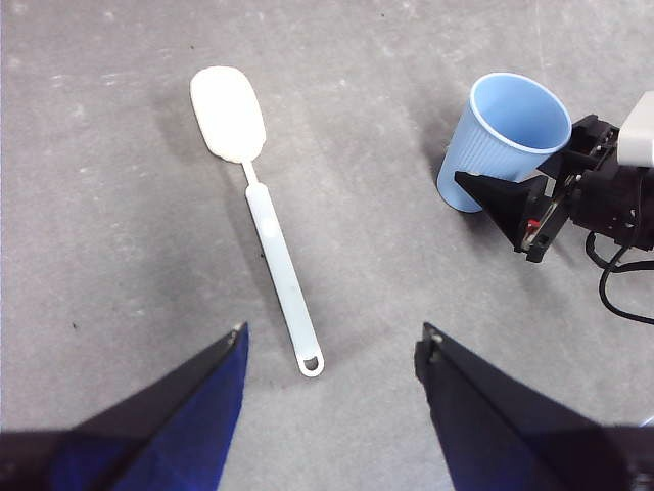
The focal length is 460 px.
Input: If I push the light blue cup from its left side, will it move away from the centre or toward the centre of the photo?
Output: away from the centre
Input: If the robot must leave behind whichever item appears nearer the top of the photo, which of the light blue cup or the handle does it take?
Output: the handle
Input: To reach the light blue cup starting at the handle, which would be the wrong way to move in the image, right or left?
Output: left
